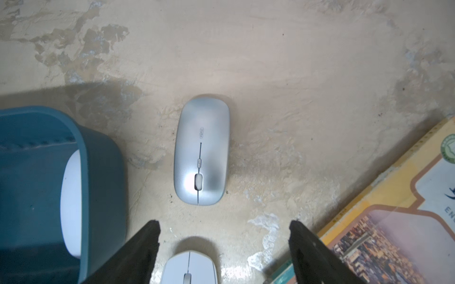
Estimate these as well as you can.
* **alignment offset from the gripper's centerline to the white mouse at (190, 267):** Left: 34 mm, down: 84 mm
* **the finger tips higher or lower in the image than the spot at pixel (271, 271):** Higher
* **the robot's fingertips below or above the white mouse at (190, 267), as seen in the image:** Above
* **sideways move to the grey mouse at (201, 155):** Left: 25 mm
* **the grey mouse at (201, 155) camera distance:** 163 mm
